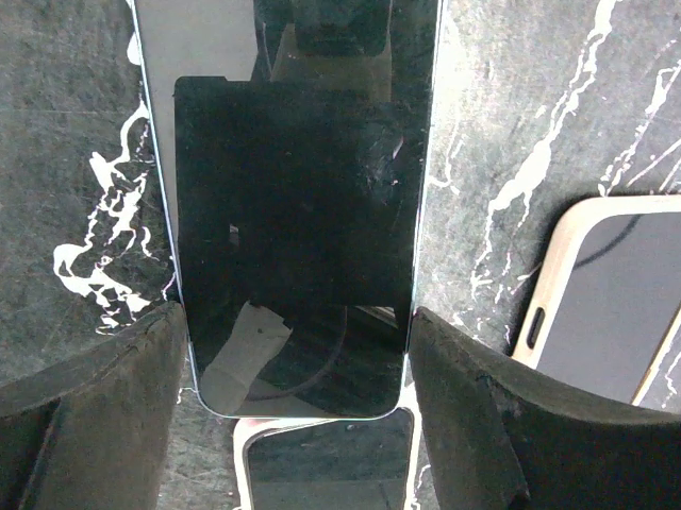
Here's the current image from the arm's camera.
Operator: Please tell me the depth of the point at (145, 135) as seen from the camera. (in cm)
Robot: Looks like 11.9 centimeters.
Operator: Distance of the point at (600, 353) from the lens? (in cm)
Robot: Approximately 20.7 centimeters.
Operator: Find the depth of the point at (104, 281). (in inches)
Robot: Looks like 5.2 inches.
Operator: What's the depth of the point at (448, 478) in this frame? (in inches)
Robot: About 4.3 inches from the camera.
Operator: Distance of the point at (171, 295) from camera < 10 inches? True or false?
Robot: true
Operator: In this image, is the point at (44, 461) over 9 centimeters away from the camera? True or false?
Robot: false
